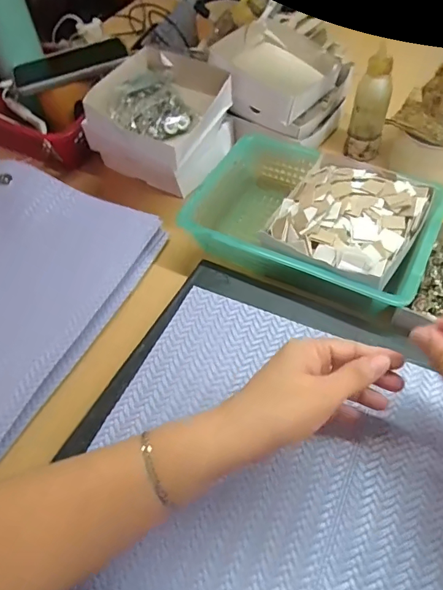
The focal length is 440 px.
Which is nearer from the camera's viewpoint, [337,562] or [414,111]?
[337,562]

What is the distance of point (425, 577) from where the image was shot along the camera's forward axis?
303mm

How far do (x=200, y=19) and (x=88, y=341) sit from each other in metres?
0.578

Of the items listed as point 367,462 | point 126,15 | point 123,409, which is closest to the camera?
point 367,462

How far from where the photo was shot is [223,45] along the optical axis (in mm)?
563

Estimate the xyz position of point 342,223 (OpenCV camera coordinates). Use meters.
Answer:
(0.121, -0.071, 0.441)

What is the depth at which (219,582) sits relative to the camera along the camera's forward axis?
30.7 cm

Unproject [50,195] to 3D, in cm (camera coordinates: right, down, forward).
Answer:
(-20.3, -11.8, 52.5)

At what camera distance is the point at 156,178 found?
0.551 m

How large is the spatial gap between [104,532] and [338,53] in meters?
0.774

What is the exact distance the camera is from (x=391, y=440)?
1.166 ft

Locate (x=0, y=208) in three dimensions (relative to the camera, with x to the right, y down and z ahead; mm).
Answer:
(-252, -98, 505)

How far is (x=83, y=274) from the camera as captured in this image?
56.4cm

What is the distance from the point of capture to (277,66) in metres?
0.569

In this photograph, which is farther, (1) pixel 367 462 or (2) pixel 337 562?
(1) pixel 367 462

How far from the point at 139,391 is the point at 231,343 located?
94 mm

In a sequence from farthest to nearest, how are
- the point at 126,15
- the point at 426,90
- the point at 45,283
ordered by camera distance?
the point at 126,15
the point at 45,283
the point at 426,90

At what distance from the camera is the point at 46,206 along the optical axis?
52.4 centimetres

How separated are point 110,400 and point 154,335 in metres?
0.076

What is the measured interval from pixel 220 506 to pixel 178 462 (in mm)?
90

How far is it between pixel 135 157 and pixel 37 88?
184 millimetres

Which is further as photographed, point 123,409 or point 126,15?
point 126,15

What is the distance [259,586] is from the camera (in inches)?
11.98
